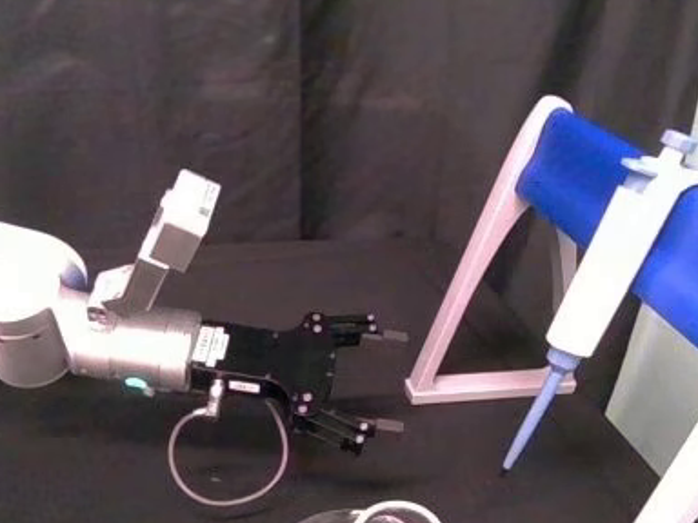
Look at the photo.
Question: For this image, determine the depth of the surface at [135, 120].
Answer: 82.8 centimeters

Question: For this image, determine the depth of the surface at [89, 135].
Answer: 82.7 centimeters

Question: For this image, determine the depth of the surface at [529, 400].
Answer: 66.8 centimeters

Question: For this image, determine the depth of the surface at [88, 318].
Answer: 45.9 centimeters

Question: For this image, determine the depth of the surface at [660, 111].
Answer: 90.5 centimeters

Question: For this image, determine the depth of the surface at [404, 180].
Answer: 95.6 centimeters

